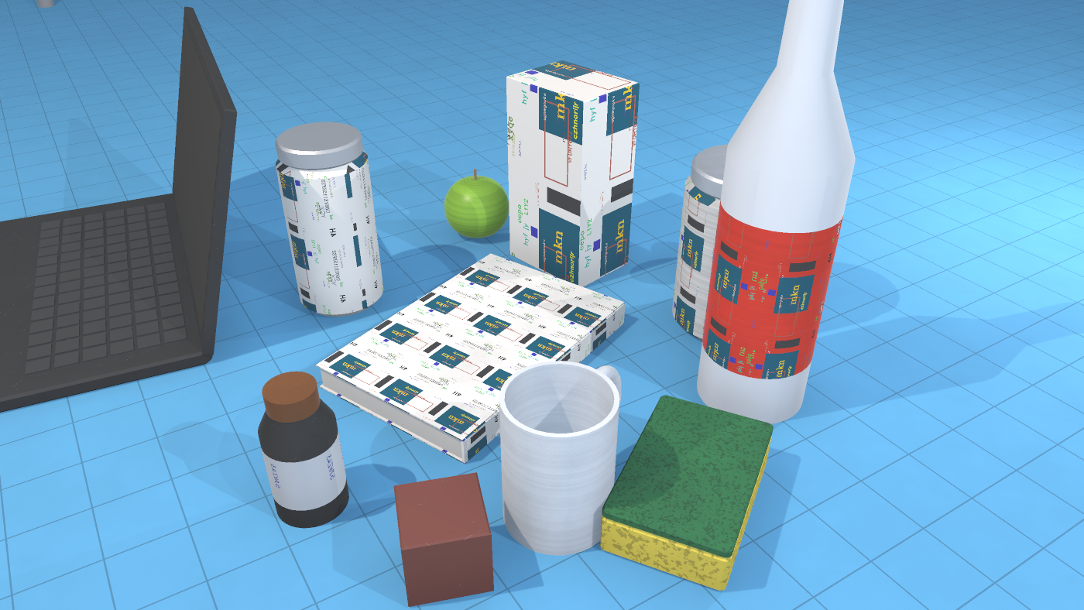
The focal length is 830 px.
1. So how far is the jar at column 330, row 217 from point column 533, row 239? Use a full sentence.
As the crow flies, the jar at column 330, row 217 to point column 533, row 239 is 18.9 centimetres.
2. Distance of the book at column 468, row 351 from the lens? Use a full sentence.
Looking through the camera, the book at column 468, row 351 is about 61.7 centimetres away.
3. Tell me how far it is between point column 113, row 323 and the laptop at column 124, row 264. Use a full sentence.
Going straight from point column 113, row 323 to the laptop at column 124, row 264 covers 9.8 centimetres.
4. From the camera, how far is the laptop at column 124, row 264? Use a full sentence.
The distance between the lens and the laptop at column 124, row 264 is 74.0 centimetres.
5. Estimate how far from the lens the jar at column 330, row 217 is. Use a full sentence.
In camera coordinates, the jar at column 330, row 217 has a depth of 63.8 centimetres.
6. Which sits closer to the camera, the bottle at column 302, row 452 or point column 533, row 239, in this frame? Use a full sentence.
Depth-wise, of the bottle at column 302, row 452 and point column 533, row 239, the nearer is the bottle at column 302, row 452.
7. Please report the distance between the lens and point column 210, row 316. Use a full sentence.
From the lens, point column 210, row 316 is about 61.7 centimetres away.
